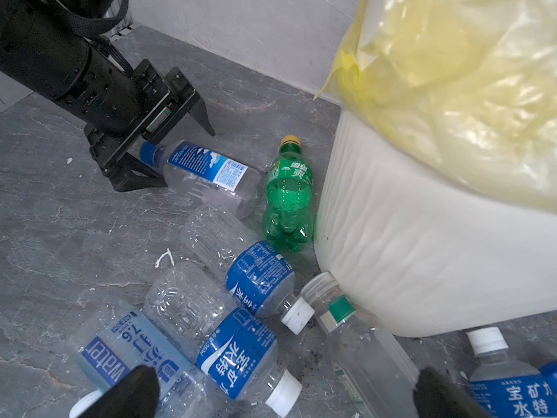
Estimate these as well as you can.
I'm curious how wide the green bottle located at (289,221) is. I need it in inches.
It's about 2.2 in across.
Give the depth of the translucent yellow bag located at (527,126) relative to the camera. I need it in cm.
7.5 cm, roughly.
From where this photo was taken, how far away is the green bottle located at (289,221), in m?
Looks like 0.306 m.
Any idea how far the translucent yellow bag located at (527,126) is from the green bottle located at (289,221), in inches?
Estimated: 9.5 in.
